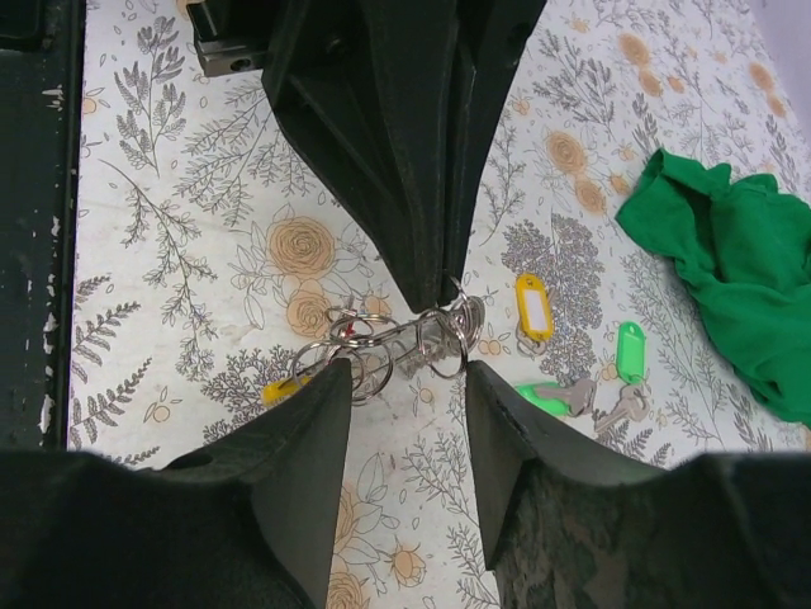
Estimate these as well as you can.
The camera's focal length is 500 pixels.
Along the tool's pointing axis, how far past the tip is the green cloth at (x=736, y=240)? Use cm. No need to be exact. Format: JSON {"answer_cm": 20}
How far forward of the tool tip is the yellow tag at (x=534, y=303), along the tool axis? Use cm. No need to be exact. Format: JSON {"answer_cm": 14}
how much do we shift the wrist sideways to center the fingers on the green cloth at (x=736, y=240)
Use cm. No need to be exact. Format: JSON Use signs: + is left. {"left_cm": -25}
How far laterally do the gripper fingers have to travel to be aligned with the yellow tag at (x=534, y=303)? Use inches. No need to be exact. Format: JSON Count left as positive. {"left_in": -3}
